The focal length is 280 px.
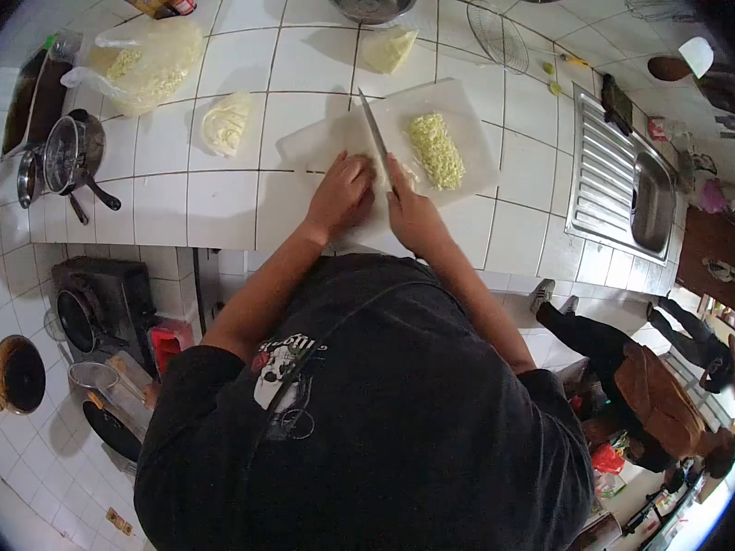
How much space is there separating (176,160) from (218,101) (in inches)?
5.77

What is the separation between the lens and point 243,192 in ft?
1.570

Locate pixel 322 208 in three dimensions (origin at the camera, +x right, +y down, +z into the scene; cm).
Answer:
(-7.3, -10.9, 44.5)

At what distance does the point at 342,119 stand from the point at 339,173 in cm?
11.5

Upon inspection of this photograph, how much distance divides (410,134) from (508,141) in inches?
8.49

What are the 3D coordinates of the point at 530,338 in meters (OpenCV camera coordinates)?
(1.079, 0.406, 1.598)

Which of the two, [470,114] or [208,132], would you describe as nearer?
[208,132]

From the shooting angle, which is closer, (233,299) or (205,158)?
(233,299)

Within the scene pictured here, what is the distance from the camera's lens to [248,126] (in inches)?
17.29

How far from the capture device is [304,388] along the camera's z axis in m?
0.188

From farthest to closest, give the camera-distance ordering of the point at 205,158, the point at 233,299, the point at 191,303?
1. the point at 191,303
2. the point at 205,158
3. the point at 233,299

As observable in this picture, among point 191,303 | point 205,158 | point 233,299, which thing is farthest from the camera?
point 191,303

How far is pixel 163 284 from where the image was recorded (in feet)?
2.187

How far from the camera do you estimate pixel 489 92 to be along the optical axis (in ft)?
1.475

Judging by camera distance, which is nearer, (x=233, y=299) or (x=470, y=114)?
(x=233, y=299)

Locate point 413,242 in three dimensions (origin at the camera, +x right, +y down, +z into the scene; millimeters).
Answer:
(67, -48, 409)

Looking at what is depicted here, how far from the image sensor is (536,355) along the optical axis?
1704 mm

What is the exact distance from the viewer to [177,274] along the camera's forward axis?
0.693 meters

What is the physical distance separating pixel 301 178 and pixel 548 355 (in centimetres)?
211.5

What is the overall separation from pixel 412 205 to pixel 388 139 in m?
0.151

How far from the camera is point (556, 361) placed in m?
1.820

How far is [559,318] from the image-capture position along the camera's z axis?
1.573m

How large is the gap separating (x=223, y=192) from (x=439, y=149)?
0.412 meters
